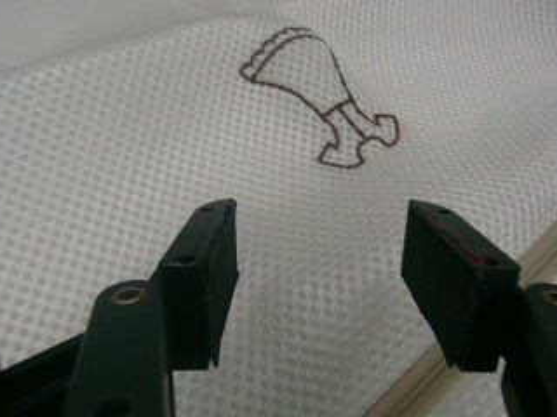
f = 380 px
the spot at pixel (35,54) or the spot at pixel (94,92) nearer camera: the spot at pixel (94,92)
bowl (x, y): no bowl visible
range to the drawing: 7.1 inches
